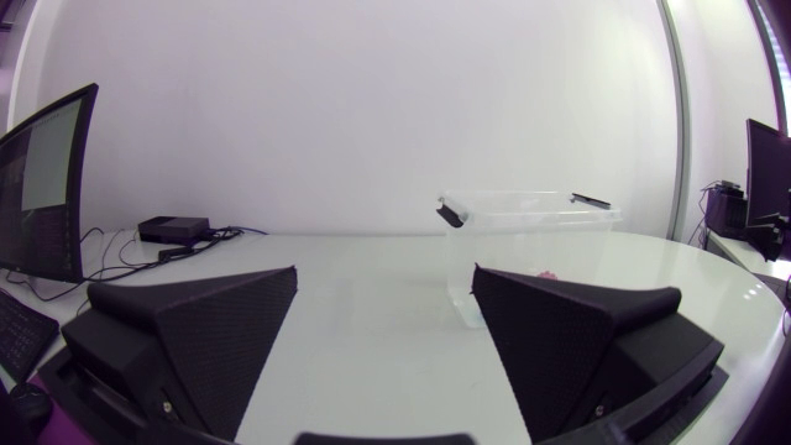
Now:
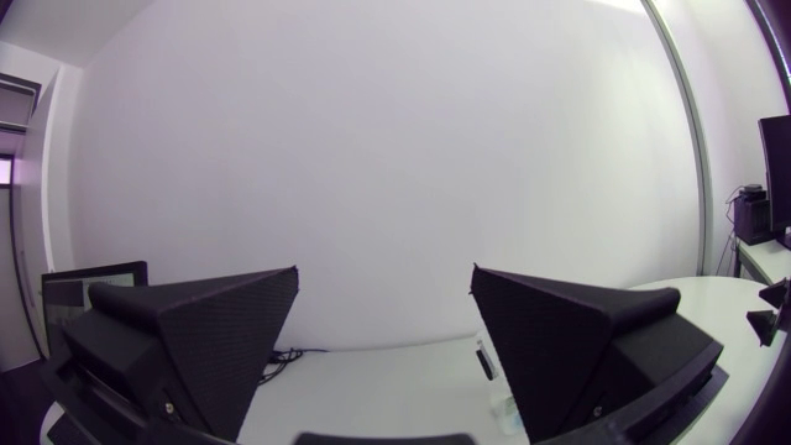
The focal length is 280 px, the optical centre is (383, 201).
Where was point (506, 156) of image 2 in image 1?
[486, 52]
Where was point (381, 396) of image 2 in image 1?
[316, 272]
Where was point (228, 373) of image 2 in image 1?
on the gripper
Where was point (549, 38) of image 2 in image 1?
out of view
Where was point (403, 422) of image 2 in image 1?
[338, 299]
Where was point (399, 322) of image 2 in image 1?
[349, 203]
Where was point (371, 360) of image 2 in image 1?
[312, 242]
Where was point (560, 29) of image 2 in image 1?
out of view
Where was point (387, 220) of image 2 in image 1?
[354, 87]
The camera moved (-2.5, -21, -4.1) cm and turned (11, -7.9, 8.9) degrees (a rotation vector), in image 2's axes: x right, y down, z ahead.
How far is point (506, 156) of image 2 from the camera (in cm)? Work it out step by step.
Same point in image 1: (486, 52)
Lens distortion: too large to triangulate
Estimated depth ≈ 76.3 cm
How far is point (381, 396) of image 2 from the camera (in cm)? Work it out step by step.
Same point in image 1: (316, 272)
Lens distortion: too large to triangulate
Estimated depth ≈ 56.5 cm
